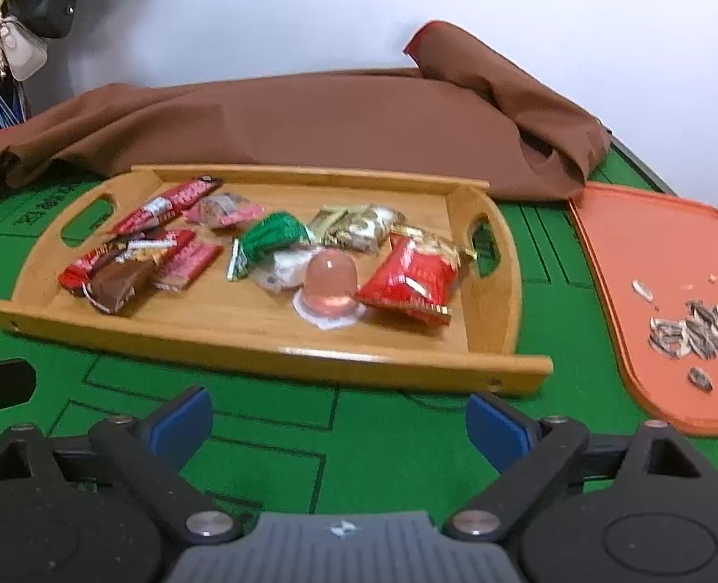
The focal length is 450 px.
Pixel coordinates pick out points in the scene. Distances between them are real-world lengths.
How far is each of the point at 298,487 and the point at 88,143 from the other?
46.6 cm

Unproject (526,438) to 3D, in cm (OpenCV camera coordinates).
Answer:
(3.9, 3.4, 9.8)

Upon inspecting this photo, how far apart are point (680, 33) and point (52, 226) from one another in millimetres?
1162

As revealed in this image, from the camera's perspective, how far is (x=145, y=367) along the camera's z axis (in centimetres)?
25.6

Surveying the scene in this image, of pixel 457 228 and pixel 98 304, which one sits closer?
pixel 98 304

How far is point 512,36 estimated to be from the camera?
2.613 ft

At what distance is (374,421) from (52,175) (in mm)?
557

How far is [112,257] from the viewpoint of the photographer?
308 millimetres

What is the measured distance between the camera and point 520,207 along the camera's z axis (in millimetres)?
453

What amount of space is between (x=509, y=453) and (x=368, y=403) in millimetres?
145

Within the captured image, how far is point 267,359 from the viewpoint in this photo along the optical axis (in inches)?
9.57

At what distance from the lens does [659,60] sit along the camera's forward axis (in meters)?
0.749

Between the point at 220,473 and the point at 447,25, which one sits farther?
the point at 447,25

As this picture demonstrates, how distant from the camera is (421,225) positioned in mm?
386

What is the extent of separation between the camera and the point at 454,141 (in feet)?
1.570

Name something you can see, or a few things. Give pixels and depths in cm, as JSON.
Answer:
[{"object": "tan tray", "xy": [289, 349], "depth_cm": 23.8}, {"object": "green felt", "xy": [412, 444], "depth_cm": 22.5}]

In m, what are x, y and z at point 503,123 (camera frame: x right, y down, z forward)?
(0.178, -0.205, 0.510)

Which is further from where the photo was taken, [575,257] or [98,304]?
[575,257]
